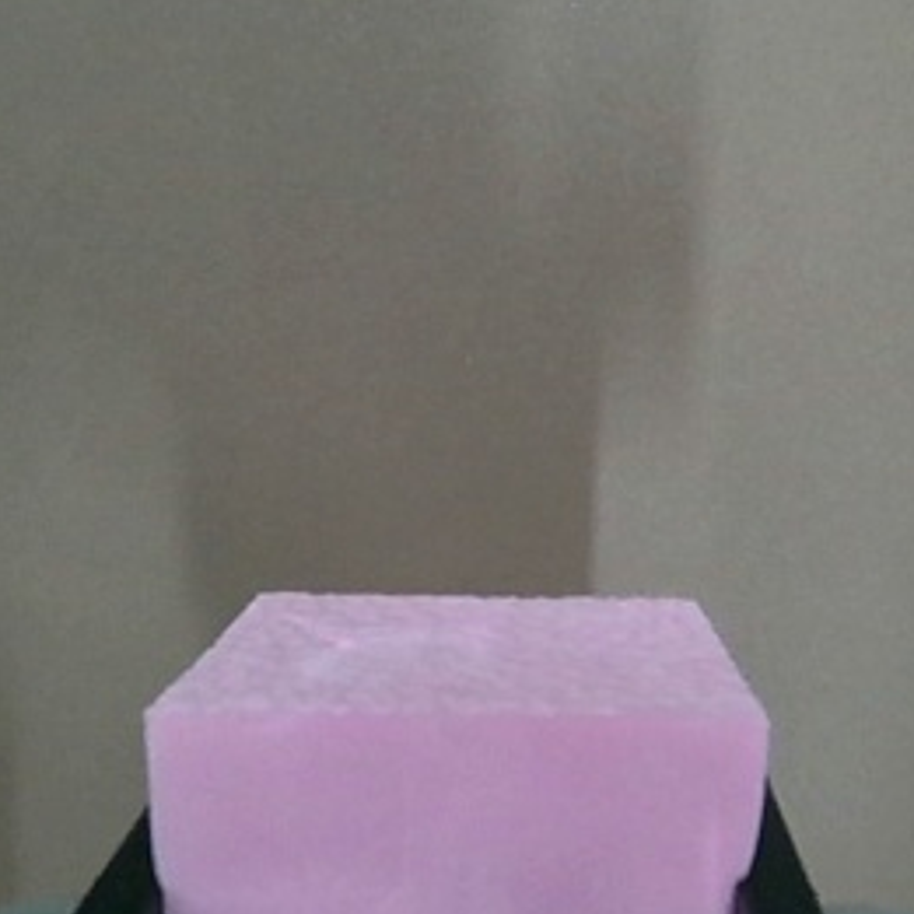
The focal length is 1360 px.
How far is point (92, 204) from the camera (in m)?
0.225
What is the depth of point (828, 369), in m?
0.240
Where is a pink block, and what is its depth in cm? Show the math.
Pixel: (453, 824)
Opposite edges: (166, 894), (730, 894)
Size in pixels = 730 - 166 = 564 px
Physical size ≈ 5.4 cm
Depth = focal length · physical size / size in pixels = 1360 · 5.4 / 564 = 13.0 cm
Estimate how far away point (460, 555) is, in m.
0.238
